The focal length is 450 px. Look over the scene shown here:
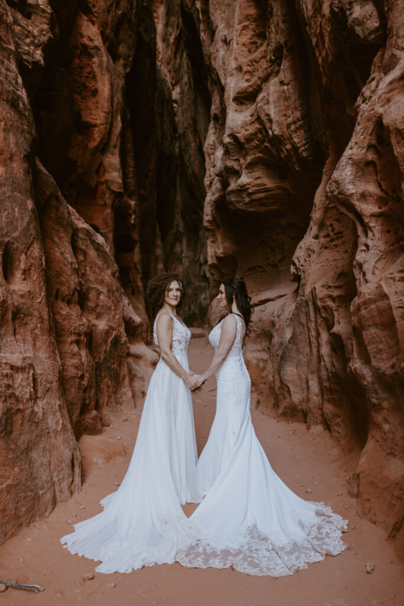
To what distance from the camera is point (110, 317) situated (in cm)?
752

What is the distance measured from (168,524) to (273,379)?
4.40 metres

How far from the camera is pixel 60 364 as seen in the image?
17.1 ft

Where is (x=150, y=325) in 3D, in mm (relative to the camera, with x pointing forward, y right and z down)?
(13156, -1509, 668)

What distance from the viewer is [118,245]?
12773mm

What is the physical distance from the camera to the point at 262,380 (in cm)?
852

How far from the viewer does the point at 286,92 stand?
8516mm

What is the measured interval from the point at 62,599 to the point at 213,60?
12281 mm

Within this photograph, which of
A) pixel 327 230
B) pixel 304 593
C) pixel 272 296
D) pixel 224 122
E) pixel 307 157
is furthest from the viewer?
pixel 224 122

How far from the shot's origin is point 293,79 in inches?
329

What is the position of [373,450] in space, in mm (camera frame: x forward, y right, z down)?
(4598, 1758, 1507)

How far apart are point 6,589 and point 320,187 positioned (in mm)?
6834

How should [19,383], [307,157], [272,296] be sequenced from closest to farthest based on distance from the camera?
[19,383] < [307,157] < [272,296]

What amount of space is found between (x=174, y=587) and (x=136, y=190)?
453 inches

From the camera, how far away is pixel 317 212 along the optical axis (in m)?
7.46

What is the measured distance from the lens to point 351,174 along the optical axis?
17.0ft

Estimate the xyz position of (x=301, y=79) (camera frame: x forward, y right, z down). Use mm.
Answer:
(8195, 1827, -4080)

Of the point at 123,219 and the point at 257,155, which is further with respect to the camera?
the point at 123,219

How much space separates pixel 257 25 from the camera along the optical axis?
10.2m

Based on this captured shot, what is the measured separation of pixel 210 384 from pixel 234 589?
22.0 ft

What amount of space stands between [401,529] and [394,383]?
4.19 ft

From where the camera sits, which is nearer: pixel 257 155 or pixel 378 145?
pixel 378 145

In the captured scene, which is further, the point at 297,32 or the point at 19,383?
the point at 297,32
